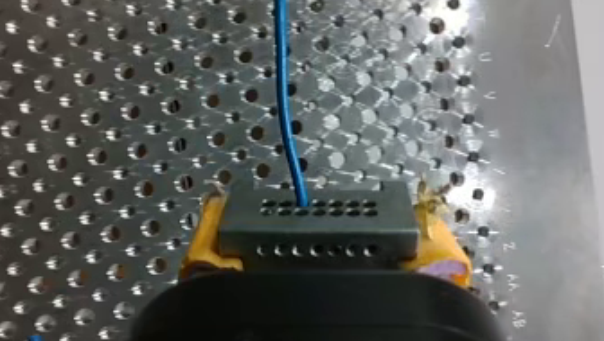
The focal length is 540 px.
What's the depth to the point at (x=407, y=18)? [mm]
281
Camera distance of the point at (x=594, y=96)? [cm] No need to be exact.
29
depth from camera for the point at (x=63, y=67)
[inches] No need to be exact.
11
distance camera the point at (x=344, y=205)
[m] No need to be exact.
0.12
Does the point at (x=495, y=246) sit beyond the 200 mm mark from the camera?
yep
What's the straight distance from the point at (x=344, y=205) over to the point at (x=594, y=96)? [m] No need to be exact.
0.23
